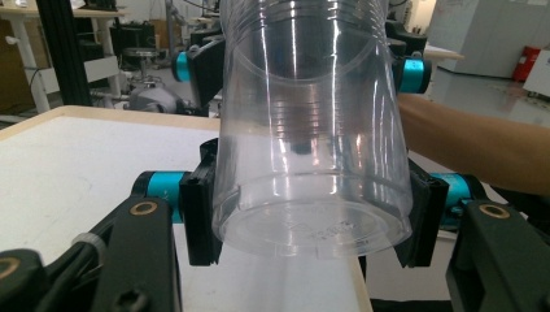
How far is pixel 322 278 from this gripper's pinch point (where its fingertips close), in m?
0.183

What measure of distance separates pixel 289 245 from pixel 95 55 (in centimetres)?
278.1

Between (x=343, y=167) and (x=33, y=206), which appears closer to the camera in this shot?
(x=343, y=167)

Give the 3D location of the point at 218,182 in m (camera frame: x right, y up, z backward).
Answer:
(-0.017, -0.008, -0.084)

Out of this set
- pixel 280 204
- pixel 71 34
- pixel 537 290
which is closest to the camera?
pixel 537 290

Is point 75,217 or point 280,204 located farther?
point 75,217

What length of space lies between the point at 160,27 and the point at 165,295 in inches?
195.58

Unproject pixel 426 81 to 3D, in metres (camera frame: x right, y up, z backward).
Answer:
(0.069, 0.034, -0.129)

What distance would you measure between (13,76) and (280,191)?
9.101ft

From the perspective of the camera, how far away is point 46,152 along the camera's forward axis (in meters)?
0.411

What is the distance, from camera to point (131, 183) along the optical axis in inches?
14.22

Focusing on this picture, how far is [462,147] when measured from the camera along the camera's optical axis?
0.903 ft

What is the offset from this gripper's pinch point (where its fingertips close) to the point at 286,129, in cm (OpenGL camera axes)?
(-0.7, 1.5, 3.6)

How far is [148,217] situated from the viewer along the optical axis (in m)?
0.069

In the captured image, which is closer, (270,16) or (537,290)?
(537,290)

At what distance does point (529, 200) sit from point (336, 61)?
0.360m

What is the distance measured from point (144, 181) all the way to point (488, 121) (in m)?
0.322

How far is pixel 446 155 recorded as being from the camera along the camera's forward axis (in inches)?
11.12

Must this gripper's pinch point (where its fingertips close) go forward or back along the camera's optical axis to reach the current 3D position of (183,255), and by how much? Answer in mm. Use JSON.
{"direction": "forward", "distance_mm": 153}

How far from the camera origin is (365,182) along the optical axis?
0.073 m

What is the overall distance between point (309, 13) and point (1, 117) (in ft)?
8.605

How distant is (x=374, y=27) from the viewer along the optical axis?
0.291ft

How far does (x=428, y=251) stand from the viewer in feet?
0.273

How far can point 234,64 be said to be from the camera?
9.1 cm

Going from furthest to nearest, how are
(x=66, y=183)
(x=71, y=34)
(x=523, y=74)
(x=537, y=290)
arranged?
(x=523, y=74) > (x=71, y=34) > (x=66, y=183) > (x=537, y=290)

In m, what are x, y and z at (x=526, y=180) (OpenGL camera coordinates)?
(0.250, -0.024, -0.278)

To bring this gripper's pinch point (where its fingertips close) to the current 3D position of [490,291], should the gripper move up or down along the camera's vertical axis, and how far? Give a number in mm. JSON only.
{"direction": "down", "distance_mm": 20}
